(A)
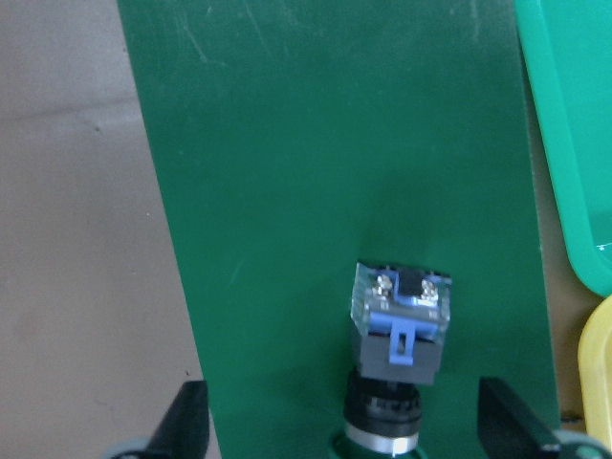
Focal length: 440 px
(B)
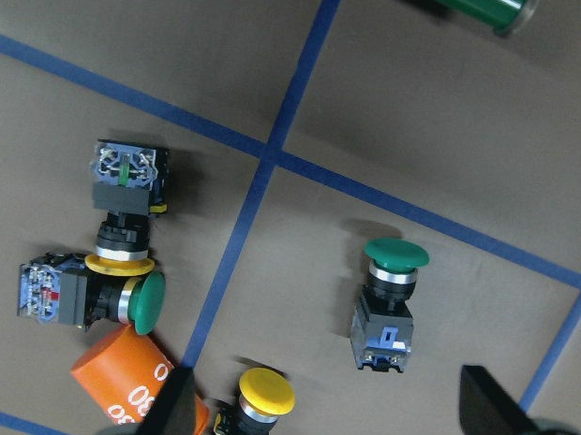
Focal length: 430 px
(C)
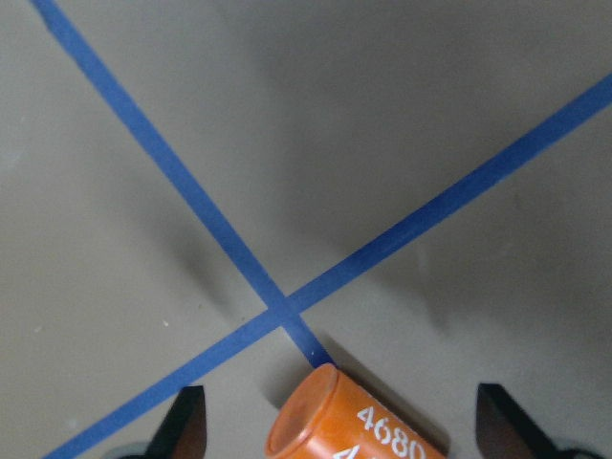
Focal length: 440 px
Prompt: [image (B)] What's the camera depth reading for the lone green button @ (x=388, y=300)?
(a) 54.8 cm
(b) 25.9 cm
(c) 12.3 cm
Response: (b) 25.9 cm

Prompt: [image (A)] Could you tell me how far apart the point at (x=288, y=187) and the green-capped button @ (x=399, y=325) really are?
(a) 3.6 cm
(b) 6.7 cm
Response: (b) 6.7 cm

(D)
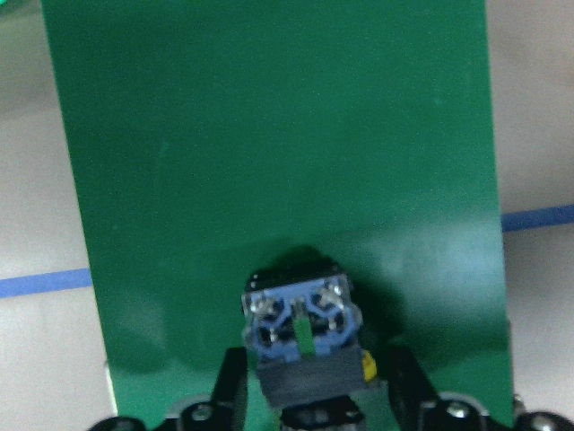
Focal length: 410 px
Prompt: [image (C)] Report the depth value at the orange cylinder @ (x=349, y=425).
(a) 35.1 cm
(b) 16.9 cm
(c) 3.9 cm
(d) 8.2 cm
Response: (b) 16.9 cm

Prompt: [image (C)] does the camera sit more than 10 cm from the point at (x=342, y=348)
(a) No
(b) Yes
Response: (b) Yes

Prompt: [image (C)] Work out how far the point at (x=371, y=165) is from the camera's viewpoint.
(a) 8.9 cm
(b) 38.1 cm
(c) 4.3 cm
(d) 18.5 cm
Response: (d) 18.5 cm

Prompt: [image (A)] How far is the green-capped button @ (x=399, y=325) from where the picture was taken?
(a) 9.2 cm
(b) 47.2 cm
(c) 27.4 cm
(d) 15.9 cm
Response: (d) 15.9 cm

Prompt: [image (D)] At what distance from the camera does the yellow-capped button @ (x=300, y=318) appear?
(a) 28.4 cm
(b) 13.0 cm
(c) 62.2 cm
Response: (b) 13.0 cm

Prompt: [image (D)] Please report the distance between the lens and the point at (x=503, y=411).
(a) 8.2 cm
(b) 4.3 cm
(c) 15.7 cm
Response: (c) 15.7 cm

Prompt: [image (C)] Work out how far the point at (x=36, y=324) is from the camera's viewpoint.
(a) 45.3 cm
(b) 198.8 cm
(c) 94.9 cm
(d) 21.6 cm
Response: (d) 21.6 cm

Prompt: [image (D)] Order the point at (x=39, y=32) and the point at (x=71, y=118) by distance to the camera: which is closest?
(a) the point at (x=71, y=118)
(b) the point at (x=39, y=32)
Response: (a) the point at (x=71, y=118)

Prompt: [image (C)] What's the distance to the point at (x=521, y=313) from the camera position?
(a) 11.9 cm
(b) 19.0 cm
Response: (b) 19.0 cm

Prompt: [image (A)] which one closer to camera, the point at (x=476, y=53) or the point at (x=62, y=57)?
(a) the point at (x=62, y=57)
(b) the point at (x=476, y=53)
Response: (b) the point at (x=476, y=53)

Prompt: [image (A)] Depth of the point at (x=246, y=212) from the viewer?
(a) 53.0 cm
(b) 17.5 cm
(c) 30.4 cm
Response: (b) 17.5 cm

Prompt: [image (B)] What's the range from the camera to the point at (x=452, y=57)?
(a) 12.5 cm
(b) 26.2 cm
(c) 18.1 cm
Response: (b) 26.2 cm

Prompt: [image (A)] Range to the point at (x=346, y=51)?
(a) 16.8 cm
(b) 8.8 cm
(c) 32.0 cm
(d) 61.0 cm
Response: (a) 16.8 cm

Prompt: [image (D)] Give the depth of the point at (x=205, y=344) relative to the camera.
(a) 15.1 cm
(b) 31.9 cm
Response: (a) 15.1 cm

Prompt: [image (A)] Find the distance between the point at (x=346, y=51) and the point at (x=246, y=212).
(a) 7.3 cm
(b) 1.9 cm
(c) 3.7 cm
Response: (a) 7.3 cm

